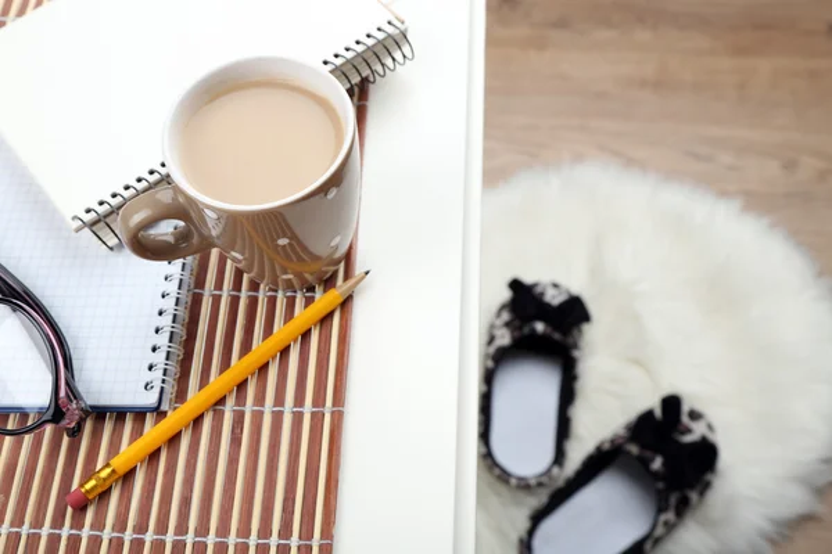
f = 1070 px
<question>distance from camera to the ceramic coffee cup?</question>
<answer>Approximately 45.9 cm.</answer>
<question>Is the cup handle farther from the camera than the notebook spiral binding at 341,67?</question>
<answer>No.</answer>
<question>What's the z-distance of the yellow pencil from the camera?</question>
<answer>Approximately 51.0 cm.</answer>
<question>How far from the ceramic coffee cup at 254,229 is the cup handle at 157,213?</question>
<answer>Approximately 4.4 cm.</answer>
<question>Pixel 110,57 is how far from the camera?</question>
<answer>Approximately 54.5 cm.</answer>
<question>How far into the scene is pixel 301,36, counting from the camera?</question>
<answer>Approximately 54.5 cm.</answer>
